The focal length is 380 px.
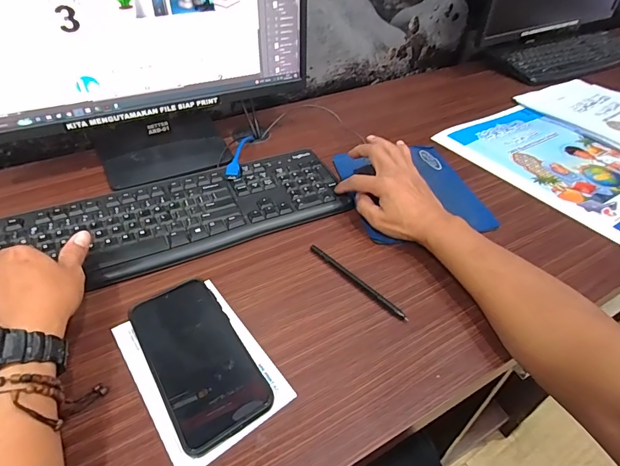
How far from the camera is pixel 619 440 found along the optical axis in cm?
29.1

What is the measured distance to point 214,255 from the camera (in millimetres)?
446

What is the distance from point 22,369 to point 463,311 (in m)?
0.391

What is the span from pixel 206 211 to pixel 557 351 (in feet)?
1.304

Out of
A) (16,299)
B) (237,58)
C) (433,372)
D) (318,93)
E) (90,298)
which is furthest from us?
(318,93)

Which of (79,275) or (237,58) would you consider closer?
(79,275)

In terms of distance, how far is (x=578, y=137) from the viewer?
68.6 centimetres

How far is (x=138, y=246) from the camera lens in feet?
1.436

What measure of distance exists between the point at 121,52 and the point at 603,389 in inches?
24.79

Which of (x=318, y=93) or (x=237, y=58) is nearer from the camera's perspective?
(x=237, y=58)

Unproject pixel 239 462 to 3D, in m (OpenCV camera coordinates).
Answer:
(-0.055, 0.177, 0.295)

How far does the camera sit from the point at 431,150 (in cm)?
63.1

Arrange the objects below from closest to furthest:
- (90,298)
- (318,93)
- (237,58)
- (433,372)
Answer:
(433,372) → (90,298) → (237,58) → (318,93)

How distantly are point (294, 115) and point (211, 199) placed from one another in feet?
0.916

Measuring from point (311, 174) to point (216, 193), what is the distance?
5.44 inches

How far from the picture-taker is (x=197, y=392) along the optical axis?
1.044 feet

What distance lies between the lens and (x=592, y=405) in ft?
1.011

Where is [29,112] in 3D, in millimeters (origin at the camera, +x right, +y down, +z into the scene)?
(-370, -159, 485)

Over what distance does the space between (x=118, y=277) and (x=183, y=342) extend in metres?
0.124

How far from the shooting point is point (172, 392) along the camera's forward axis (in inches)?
12.54

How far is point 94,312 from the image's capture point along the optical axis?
0.390m

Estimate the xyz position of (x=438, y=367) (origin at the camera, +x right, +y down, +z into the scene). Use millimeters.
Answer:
(119, 125, 360)

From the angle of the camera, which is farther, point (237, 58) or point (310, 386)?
point (237, 58)
